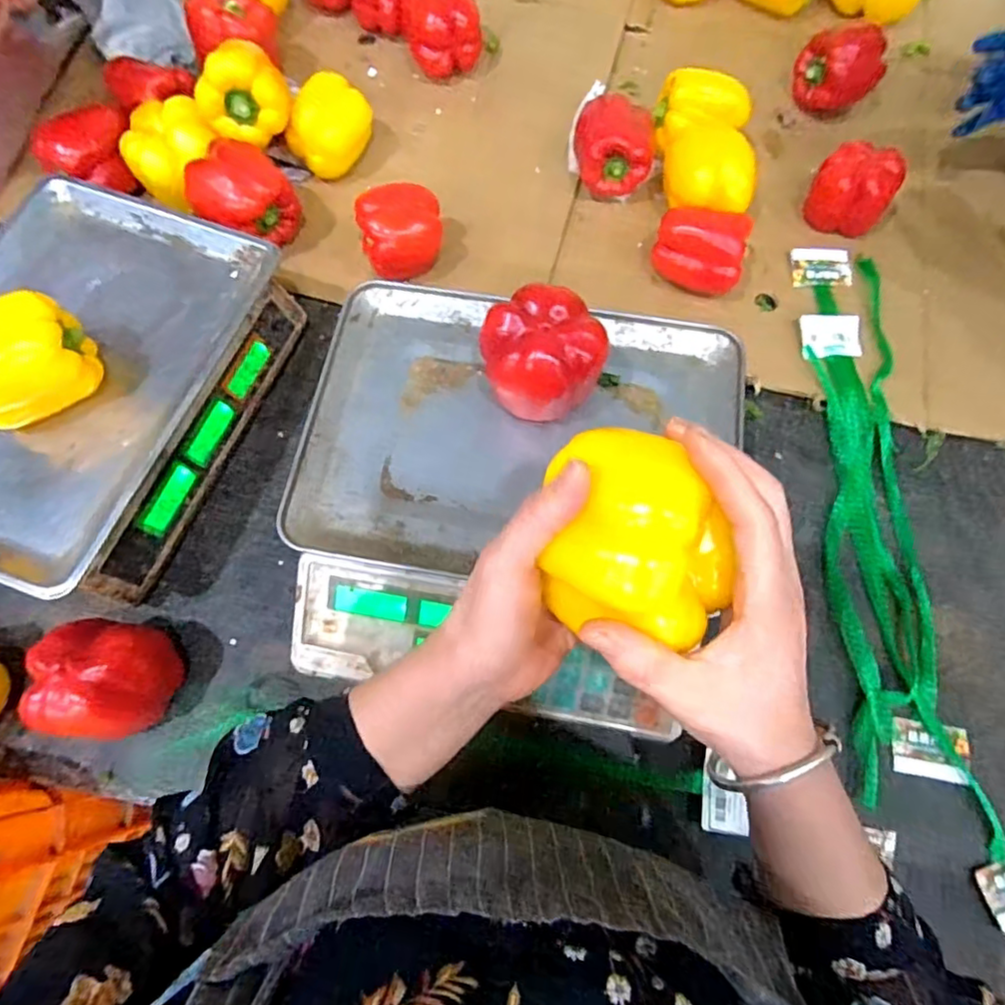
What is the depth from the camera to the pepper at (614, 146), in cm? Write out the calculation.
Edge pixels: (613, 92), (613, 200)
Actual span across the line of sight ≈ 11.5 cm
Apparent span = 200 - 92 = 108 px
Focal length ≈ 580 px
Distance from the camera = focal length · actual span / apparent span = 580 · 11.5 / 108 = 61.8 cm
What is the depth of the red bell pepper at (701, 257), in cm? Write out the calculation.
Edge pixels: (650, 253), (746, 253)
Actual span across the line of sight ≈ 9.8 cm
Apparent span = 746 - 650 = 96 px
Distance from the camera = focal length · actual span / apparent span = 580 · 9.8 / 96 = 59.2 cm
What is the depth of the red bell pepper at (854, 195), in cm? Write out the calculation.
Edge pixels: (871, 143), (825, 233)
Actual span across the line of sight ≈ 10.7 cm
Apparent span = √((871 - 825)² + (233 - 143)²) = 101 px
Distance from the camera = focal length · actual span / apparent span = 580 · 10.7 / 101 = 61.4 cm
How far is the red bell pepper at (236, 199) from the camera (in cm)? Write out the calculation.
Edge pixels: (184, 169), (302, 212)
Actual span across the line of sight ≈ 12.8 cm
Apparent span = √((302 - 184)² + (212 - 169)²) = 126 px
Distance from the camera = focal length · actual span / apparent span = 580 · 12.8 / 126 = 58.9 cm
